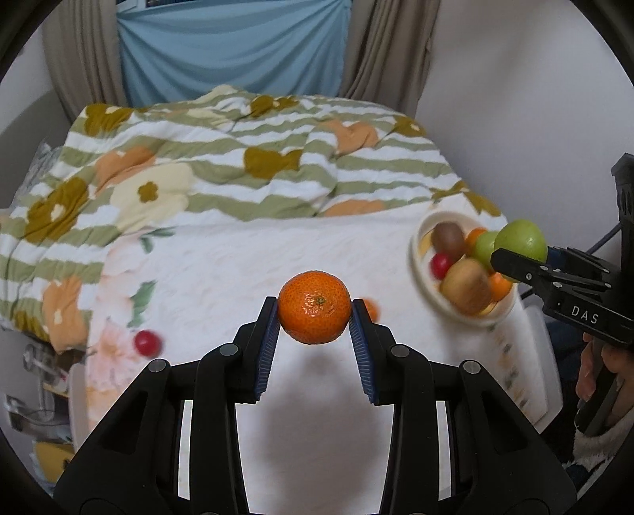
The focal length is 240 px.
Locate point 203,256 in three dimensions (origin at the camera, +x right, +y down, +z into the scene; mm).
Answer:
(-150, 18, 302)

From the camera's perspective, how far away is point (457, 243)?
0.310m

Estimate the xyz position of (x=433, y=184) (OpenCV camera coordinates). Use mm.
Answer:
(404, -203, 752)

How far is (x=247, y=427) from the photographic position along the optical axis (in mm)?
189

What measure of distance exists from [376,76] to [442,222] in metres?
1.175

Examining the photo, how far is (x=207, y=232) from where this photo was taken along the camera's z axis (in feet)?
1.079

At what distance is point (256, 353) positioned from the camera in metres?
0.073

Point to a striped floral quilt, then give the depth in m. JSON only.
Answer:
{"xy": [258, 166], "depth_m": 0.659}

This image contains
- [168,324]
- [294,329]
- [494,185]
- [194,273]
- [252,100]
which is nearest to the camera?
[294,329]

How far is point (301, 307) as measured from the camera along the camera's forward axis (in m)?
0.103

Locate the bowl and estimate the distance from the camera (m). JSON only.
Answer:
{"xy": [420, 277], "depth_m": 0.288}

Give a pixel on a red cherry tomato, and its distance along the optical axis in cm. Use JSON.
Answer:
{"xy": [146, 342], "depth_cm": 20.3}

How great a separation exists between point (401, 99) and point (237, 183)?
117.9 centimetres

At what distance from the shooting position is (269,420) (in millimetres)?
198

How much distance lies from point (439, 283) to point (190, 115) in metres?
0.942

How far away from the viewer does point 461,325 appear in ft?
0.915

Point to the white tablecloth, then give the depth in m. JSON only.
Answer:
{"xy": [237, 269], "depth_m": 0.298}

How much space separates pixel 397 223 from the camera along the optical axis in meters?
0.378

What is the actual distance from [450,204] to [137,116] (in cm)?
103.2

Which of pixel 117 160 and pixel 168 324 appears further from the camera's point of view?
pixel 117 160

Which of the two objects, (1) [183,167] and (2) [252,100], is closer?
(1) [183,167]
